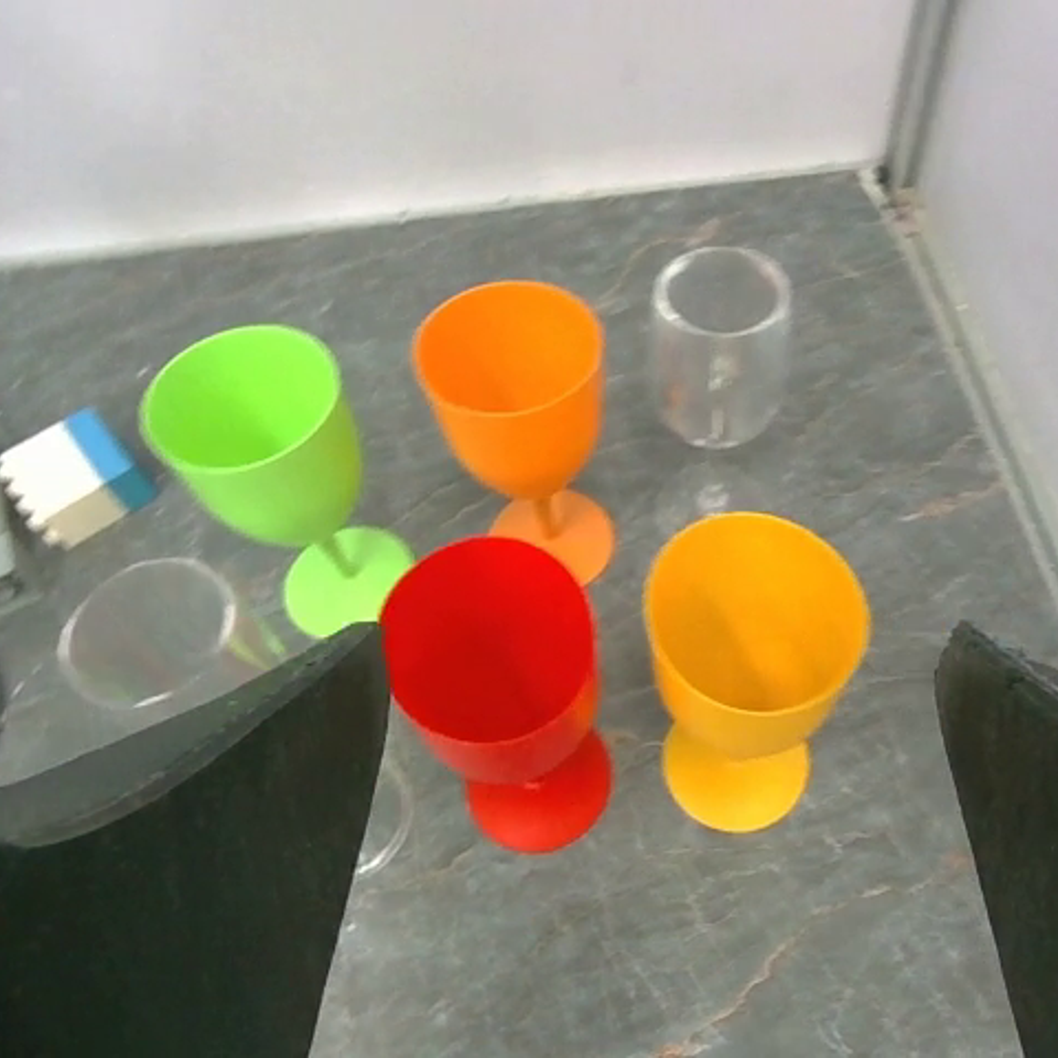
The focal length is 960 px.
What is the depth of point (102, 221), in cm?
72.1
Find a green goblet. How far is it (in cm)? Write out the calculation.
Position in the image: (245, 417)
Edges: (228, 526), (353, 424)
Apparent span = sqrt((353 - 228)**2 + (526 - 424)**2) = 161 px
Real span ~ 7.1 cm
Distance = focal length * real span / apparent span = 960 * 7.1 / 161 = 42.3 cm
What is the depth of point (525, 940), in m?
0.446
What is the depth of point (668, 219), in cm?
71.5
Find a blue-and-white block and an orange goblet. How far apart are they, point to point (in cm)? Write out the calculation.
Blue-and-white block: at (76, 483), depth ~ 55.4 cm
Orange goblet: at (510, 340), depth ~ 46.1 cm
Gap in the image plane ~ 27.8 cm
Depth gap = 55.4 - 46.1 = 9.3 cm
Distance = sqrt(gap in the image plane**2 + depth gap**2) = sqrt(27.8**2 + 9.3**2) = 29.3 cm
